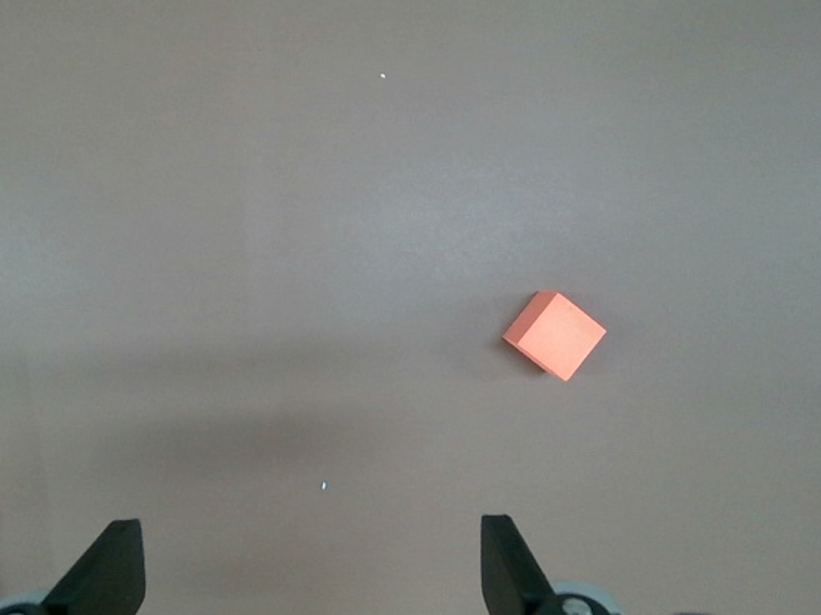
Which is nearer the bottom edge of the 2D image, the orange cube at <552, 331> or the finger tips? the finger tips
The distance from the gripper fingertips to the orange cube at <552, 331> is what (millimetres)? 420 millimetres
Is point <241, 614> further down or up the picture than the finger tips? down
